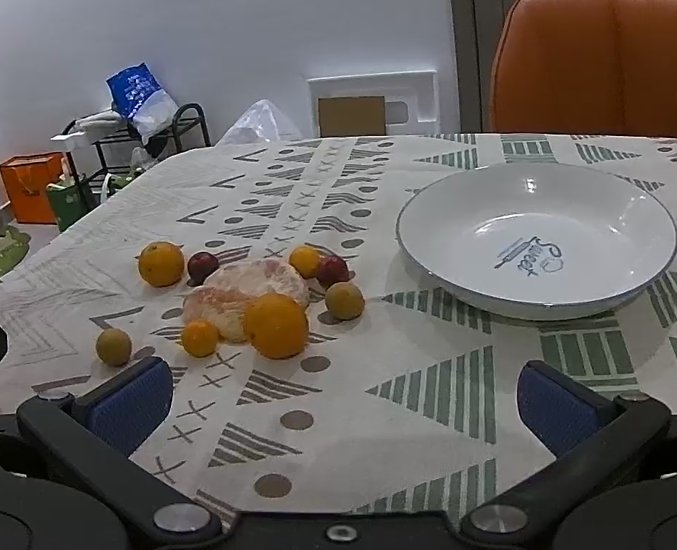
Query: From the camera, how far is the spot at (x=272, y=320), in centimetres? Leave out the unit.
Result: 33.0
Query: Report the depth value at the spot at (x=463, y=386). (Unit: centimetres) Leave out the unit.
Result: 29.9
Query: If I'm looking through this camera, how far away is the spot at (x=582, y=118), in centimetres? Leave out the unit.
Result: 76.9
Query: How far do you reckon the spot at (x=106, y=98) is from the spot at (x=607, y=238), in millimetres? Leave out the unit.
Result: 2275
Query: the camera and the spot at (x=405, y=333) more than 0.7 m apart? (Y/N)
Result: N
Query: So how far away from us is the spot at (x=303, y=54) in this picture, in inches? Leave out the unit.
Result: 72.1
